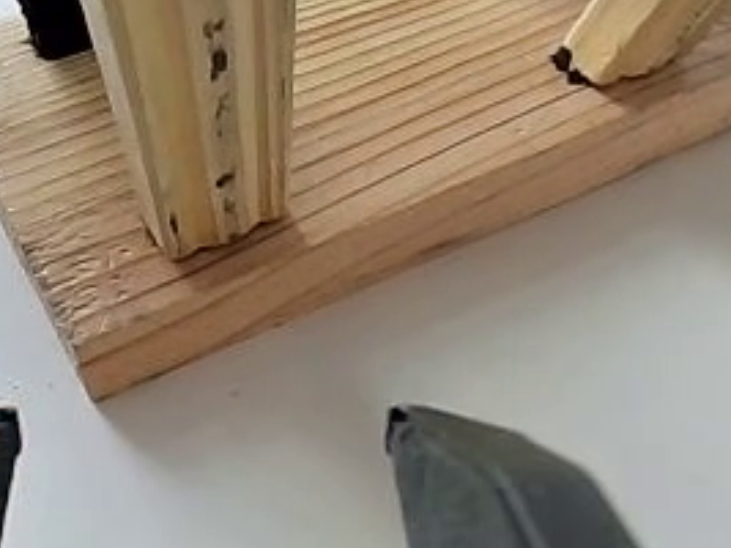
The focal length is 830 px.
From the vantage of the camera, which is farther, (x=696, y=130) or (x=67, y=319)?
(x=696, y=130)

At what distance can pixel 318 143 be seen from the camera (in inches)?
9.02

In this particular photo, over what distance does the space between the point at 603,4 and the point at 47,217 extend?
15.5 cm

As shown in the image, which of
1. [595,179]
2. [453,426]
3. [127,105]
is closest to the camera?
[453,426]

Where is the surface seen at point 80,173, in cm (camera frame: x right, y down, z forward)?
(-7.5, -2.7, 21.5)

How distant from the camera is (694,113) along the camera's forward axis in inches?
10.37

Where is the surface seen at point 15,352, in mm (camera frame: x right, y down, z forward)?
(-92, 20, 208)

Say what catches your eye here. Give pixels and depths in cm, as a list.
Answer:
- board (362, 130): 23.5 cm

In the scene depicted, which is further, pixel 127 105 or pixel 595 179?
pixel 595 179

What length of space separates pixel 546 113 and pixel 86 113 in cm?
12.6

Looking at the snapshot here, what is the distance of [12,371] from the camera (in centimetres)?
20.4

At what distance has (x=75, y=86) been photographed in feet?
0.77

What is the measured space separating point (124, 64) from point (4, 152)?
0.08 meters

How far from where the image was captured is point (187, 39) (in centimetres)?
15.5

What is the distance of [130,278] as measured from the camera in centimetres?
19.5

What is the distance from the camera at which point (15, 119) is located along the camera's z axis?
0.23 m

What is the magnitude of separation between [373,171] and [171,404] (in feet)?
0.26

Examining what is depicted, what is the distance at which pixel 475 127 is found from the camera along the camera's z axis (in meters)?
0.24
